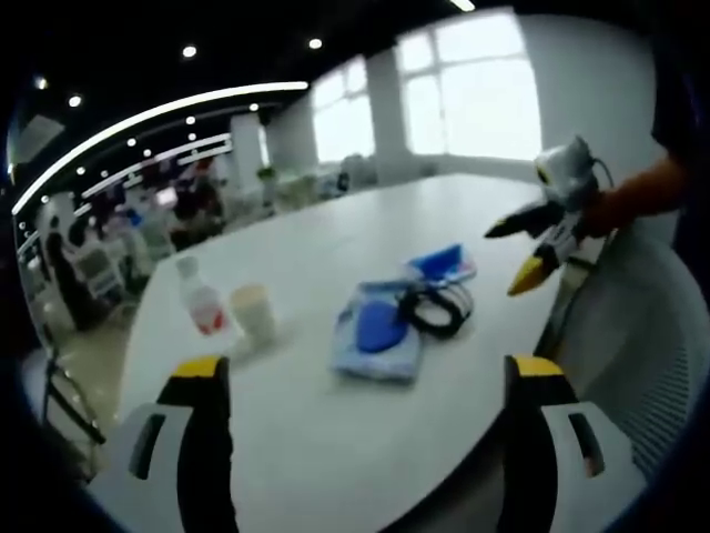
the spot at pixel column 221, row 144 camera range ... 4.8 m
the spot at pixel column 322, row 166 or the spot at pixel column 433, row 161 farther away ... The spot at pixel column 322, row 166
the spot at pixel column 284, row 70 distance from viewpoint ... 3.3 m
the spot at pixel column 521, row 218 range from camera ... 0.3 m
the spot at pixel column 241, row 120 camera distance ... 4.5 m
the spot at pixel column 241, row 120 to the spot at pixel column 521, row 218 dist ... 6.4 m
